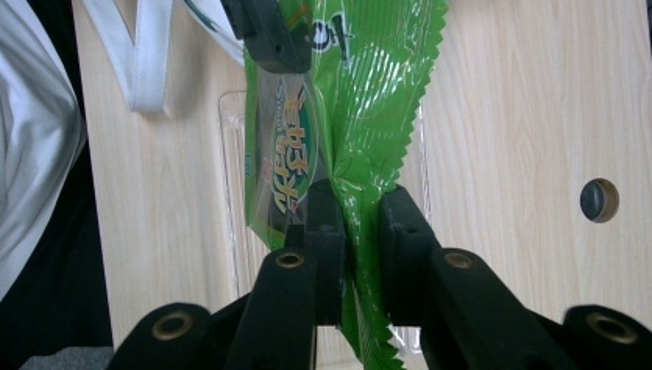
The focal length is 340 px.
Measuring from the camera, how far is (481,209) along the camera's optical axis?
0.355 m

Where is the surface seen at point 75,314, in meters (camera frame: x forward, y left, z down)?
(0.401, 0.300, 0.155)

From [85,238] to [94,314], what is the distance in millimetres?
96

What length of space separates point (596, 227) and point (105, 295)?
0.571m

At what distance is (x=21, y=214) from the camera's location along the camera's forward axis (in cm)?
33.5

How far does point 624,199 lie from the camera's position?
379mm

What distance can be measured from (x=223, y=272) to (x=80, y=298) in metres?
0.219

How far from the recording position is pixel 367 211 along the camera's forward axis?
0.276 feet

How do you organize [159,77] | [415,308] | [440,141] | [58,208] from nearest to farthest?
[415,308], [159,77], [440,141], [58,208]

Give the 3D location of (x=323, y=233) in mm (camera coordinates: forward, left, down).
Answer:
(72, 0, 10)

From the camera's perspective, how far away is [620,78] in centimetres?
37.9

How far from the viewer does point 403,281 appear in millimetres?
74

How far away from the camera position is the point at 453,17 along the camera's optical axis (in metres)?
0.352

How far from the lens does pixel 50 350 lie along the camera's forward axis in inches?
15.78

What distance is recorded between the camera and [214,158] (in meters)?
0.319

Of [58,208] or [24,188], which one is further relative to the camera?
[58,208]

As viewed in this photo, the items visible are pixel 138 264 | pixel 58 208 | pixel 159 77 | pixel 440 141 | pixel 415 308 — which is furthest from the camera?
pixel 58 208

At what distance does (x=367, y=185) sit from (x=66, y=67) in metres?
0.403

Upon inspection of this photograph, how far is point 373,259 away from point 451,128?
0.303m

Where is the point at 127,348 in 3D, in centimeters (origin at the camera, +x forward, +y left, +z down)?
(4.9, 2.9, 2.4)

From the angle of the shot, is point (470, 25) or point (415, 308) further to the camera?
point (470, 25)

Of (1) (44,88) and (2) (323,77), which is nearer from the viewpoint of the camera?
(2) (323,77)

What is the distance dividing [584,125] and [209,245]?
0.416 metres
